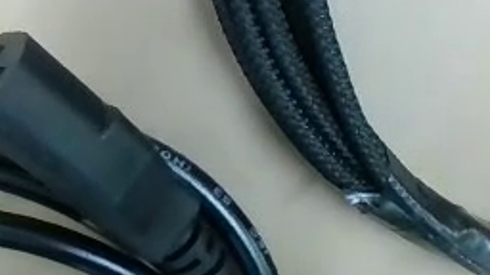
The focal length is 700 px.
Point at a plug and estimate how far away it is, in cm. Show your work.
Position in the image: (14, 94)
Edge pixels: (49, 188), (116, 109)
Apparent size = √((116 − 49)² + (188 − 109)²) = 104 px
Physical size ≈ 1.6 cm
Depth = focal length × physical size / apparent size = 700 × 1.6 / 104 = 10.8 cm
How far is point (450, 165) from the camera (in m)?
0.138
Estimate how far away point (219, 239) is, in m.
0.133
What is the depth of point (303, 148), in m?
0.127
